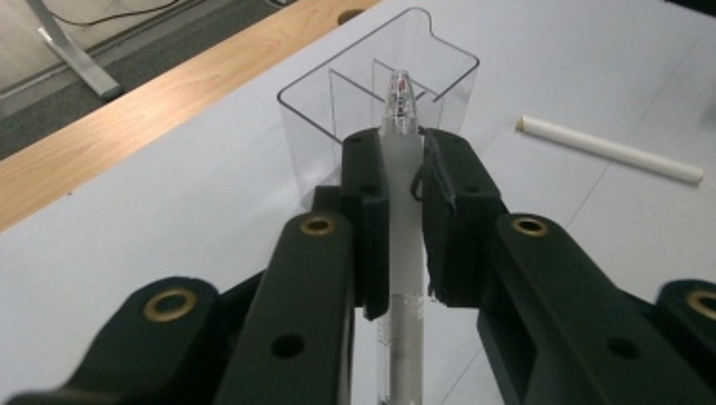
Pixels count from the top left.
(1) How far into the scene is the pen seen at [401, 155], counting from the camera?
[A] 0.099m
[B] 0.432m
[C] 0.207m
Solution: A
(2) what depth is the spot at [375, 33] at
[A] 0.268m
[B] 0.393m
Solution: A
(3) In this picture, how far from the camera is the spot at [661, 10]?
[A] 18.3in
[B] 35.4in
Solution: A
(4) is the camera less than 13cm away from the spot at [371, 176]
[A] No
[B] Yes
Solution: B
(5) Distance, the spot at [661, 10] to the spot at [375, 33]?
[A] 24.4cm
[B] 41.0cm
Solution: B
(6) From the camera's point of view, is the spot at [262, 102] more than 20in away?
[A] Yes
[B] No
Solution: B
